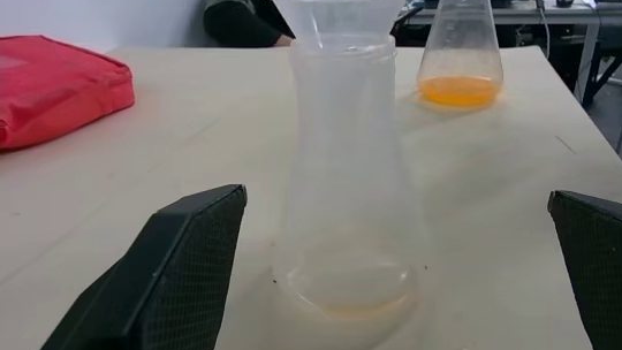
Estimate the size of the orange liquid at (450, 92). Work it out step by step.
True size ≈ 8.9 cm
Edges: (421, 92), (499, 92)
Size in pixels = 499 - 421 = 78 px
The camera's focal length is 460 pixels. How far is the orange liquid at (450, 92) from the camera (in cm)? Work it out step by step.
Depth = focal length * true size / size in pixels = 460 * 8.9 / 78 = 52.5 cm
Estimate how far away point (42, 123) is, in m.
0.461
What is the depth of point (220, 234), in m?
0.085
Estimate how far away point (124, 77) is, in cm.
54.8
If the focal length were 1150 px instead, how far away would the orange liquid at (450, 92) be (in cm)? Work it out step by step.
Depth = focal length * true size / size in pixels = 1150 * 8.9 / 78 = 131.2 cm
